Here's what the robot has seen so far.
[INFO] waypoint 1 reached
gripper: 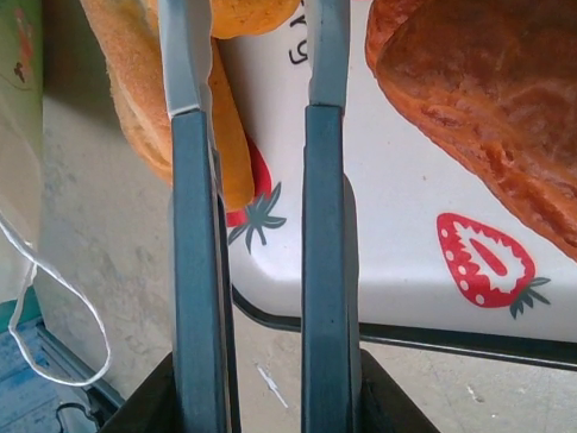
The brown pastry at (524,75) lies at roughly 10.6cm from the camera.
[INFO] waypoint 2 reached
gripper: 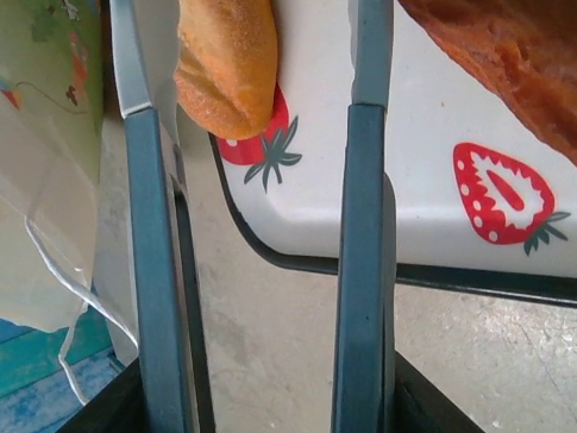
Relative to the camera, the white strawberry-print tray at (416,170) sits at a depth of 18.5cm.
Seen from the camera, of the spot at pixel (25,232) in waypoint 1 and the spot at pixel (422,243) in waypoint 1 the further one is the spot at pixel (25,232) in waypoint 1.
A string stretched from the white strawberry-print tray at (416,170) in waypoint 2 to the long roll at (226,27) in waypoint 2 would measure 9.9cm.
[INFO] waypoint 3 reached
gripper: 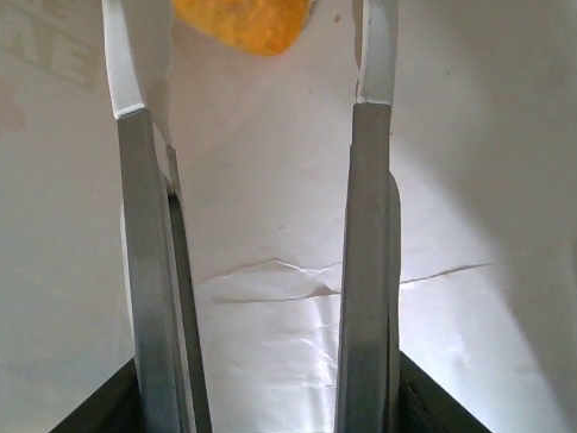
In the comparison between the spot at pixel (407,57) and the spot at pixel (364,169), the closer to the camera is the spot at pixel (364,169).
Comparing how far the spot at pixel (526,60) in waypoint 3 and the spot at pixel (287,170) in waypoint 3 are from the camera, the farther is the spot at pixel (287,170) in waypoint 3.
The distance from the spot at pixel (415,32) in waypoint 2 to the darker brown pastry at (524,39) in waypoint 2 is 6.8cm.
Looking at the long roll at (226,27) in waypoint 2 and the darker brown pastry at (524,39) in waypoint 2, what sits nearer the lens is the darker brown pastry.
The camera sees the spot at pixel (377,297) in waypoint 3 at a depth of 8.1cm.
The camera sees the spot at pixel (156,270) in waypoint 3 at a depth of 8.4cm.
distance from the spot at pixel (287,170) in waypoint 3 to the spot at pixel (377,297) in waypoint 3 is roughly 13.8cm
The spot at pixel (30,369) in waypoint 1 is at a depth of 77.2cm.
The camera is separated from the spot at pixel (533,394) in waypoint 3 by 16.6cm.
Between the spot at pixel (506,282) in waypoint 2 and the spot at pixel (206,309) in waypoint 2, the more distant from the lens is the spot at pixel (206,309) in waypoint 2.
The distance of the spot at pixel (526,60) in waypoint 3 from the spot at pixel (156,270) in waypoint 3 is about 13.9cm.
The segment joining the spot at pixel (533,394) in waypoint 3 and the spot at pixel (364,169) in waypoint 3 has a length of 12.8cm.
